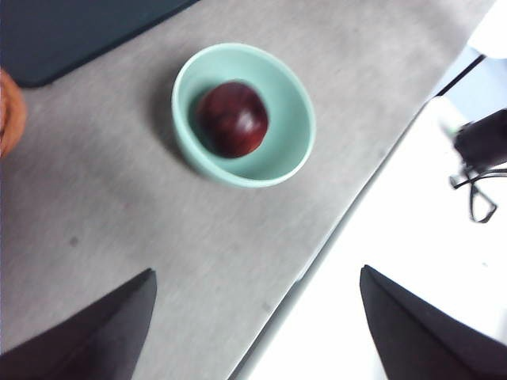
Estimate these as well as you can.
estimated width of the red apple - 0.05 metres
depth to the teal bowl - 0.32 metres
Euclidean distance the teal bowl @ (283, 150) to the red apple @ (231, 111) - 0.07 metres
